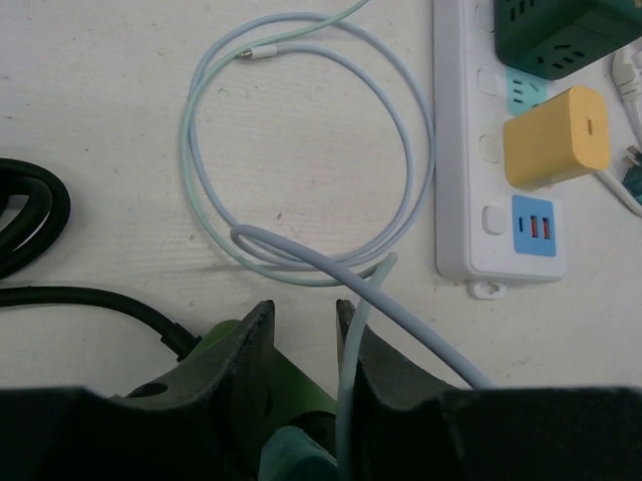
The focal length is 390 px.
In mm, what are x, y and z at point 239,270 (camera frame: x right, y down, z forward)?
(-42, 13, 187)

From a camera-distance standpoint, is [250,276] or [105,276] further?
[250,276]

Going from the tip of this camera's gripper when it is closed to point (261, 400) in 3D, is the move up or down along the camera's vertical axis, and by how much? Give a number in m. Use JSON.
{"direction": "down", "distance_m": 0.019}

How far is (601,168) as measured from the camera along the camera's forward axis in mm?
188

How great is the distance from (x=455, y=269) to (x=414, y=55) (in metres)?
0.136

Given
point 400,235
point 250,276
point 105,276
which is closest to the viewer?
point 105,276

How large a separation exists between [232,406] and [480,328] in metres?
0.201

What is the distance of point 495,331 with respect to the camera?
9.48 inches

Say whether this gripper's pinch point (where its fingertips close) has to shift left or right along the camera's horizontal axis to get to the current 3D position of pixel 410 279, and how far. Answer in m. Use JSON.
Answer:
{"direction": "right", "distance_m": 0.055}

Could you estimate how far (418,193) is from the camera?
0.762 ft

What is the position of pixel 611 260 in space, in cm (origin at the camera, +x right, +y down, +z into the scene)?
(21.5, 1.2, 29.2)

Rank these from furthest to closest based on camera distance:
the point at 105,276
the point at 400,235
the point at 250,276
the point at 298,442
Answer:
the point at 400,235 > the point at 250,276 > the point at 105,276 > the point at 298,442

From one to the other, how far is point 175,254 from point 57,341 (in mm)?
57

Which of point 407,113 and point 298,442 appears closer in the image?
point 298,442

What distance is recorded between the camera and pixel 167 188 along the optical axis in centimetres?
17.8

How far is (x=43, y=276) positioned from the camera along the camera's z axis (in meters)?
0.156

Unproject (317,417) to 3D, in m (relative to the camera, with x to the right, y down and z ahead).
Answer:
(-0.004, 0.068, 0.152)

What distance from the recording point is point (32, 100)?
0.162m

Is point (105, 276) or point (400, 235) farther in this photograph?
point (400, 235)

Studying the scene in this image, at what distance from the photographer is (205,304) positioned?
17.9 cm

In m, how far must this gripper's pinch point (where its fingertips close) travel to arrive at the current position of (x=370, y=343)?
0.051

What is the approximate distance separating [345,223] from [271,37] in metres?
0.106

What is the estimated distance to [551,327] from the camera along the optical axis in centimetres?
25.9

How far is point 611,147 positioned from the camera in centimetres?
30.9

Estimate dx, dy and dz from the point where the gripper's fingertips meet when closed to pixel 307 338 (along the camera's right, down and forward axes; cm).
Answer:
(-0.2, 2.3, 4.7)

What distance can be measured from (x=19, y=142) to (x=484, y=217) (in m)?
0.218

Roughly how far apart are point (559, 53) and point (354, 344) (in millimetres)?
214
